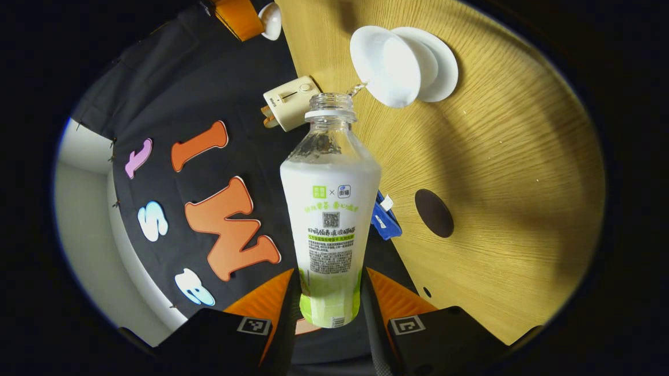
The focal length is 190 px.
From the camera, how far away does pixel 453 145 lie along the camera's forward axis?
0.571 feet

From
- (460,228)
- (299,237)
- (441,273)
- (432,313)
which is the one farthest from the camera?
(441,273)

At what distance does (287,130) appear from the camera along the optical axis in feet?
1.925

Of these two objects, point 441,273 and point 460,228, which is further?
point 441,273

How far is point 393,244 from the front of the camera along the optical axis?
24.37 inches

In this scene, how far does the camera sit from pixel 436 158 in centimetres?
21.9

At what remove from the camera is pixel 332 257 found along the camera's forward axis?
0.331 feet

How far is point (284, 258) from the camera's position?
0.599 meters

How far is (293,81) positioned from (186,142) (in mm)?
497

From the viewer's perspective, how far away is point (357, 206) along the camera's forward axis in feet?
0.307

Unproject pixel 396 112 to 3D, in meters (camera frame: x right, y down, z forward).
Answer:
(0.092, -0.126, 0.241)

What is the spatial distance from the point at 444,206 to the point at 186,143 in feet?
2.732

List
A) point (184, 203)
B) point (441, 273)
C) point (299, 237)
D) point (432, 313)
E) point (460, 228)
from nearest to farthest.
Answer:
point (432, 313) → point (299, 237) → point (460, 228) → point (441, 273) → point (184, 203)

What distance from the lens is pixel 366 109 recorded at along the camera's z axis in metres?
0.318

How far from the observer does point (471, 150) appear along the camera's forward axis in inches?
5.91

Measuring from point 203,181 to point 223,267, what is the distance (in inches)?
14.87

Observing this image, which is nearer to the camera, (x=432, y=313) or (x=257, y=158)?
(x=432, y=313)

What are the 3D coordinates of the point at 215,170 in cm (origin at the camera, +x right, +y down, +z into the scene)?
(-43.3, -7.8, 57.0)

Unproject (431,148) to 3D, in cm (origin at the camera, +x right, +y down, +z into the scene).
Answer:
(13.0, -6.1, 21.6)

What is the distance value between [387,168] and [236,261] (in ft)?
2.025

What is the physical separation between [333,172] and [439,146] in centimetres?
18.2

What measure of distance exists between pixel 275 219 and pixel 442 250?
0.525 metres
